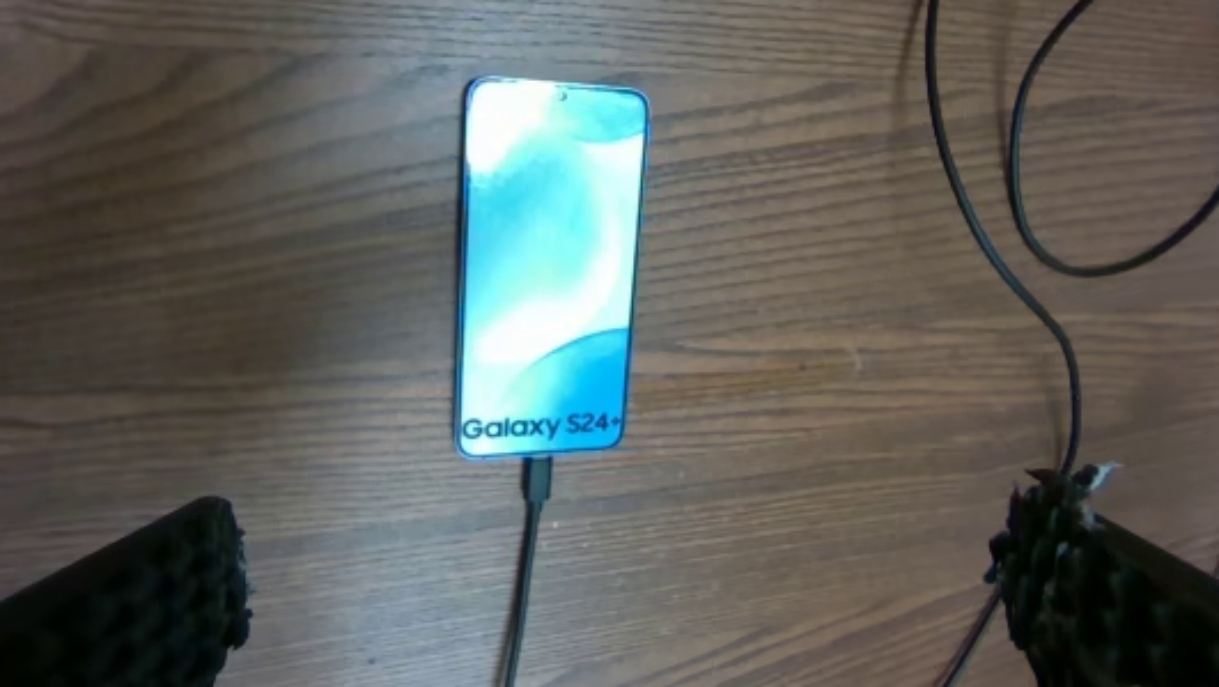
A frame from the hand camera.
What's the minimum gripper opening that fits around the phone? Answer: ~7.3 centimeters.
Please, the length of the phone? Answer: ~15.8 centimeters.
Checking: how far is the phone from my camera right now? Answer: ~29.9 centimeters.
